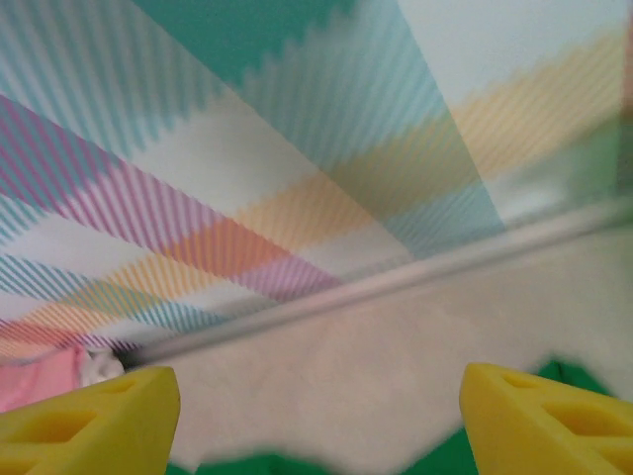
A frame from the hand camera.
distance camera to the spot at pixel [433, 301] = 14.1 inches.
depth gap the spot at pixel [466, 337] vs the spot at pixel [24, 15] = 6.9 inches.
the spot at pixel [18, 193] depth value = 10.0 inches.
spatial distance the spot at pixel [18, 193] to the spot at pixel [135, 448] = 9.8 inches.
